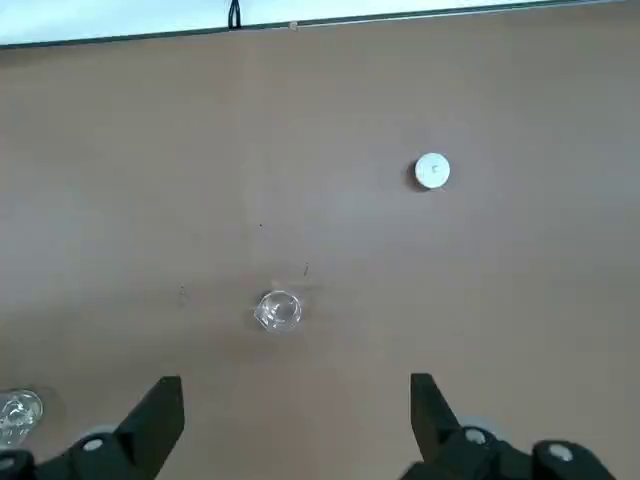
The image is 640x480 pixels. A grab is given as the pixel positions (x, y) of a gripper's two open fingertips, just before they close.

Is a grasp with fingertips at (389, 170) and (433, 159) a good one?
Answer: No

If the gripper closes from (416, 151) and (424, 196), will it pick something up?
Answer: Yes

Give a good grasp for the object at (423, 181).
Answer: [[417, 152], [439, 192]]

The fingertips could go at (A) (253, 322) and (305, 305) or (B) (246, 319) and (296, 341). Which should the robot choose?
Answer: A

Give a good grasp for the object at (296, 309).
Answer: [[255, 297], [306, 318]]

